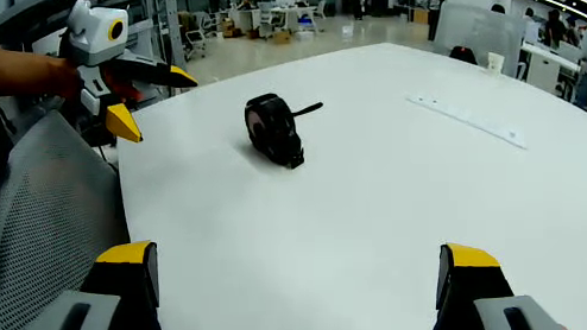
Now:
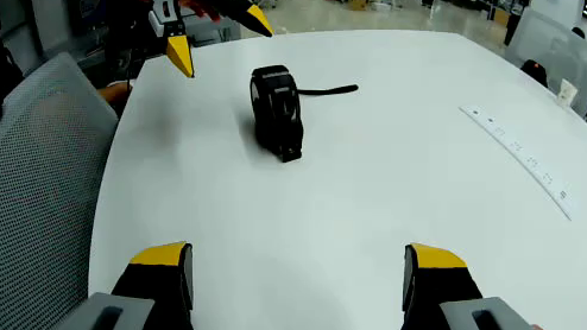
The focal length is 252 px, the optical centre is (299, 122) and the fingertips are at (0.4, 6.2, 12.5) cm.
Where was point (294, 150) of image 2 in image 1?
[298, 157]
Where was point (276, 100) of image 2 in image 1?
[277, 119]
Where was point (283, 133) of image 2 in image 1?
[286, 146]
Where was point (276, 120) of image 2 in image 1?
[279, 135]
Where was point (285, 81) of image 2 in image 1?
[280, 103]
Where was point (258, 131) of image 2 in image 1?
[262, 149]
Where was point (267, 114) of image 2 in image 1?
[270, 132]
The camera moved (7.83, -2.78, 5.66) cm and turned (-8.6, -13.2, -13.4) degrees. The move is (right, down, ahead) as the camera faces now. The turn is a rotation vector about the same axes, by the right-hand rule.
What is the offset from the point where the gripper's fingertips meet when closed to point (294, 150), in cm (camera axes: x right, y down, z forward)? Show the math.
In image 1: (298, 157)
Lens distortion: small
Without the rotation = (298, 157) rotated by (8.6, 13.2, 13.4) degrees = (352, 125)
Parallax in x = 352 − 294 = 58 px
Pixels from centre = 352 − 299 = 53 px
Depth = (focal length × move right − pixels from centre × move ahead) / parallax = (252 × 7.83 − 53 × 5.66) / 58 = (1973.16 − 299.98) / 58 = 1673.18 / 58 = 28.8 cm
Right of the camera = (x − centre x) × depth / focal length = (294 − 299) × 28.8 / 252 = -0.6 cm
Down from the camera = (y − centre y) × depth / focal length = (150 − 122) × 28.8 / 252 = 3.2 cm
Offset = (right, down, depth) − fingertips = (-0.6, 3.2, 28.8) − (0.4, 6.2, 12.5) = (-1.0, -3.0, 16.3) cm
Would closing now pinch that exact spot? no
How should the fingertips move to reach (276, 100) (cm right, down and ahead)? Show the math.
In image 1: (277, 119)
Lens distortion: small
Without the rotation = (277, 119) rotated by (8.6, 13.2, 13.4) degrees = (341, 83)
Parallax in x = 341 − 276 = 65 px
Pixels from centre = 341 − 299 = 42 px
Depth = (focal length × move right − pixels from centre × move ahead) / parallax = (252 × 7.83 − 42 × 5.66) / 65 = (1973.16 − 237.72) / 65 = 1735.44 / 65 = 26.7 cm
Right of the camera = (x − centre x) × depth / focal length = (276 − 299) × 26.7 / 252 = -2.4 cm
Down from the camera = (y − centre y) × depth / focal length = (100 − 122) × 26.7 / 252 = -2.3 cm
Offset = (right, down, depth) − fingertips = (-2.4, -2.3, 26.7) − (0.4, 6.2, 12.5) = (-2.8, -8.5, 14.2) cm
Would closing now pinch that exact spot? no
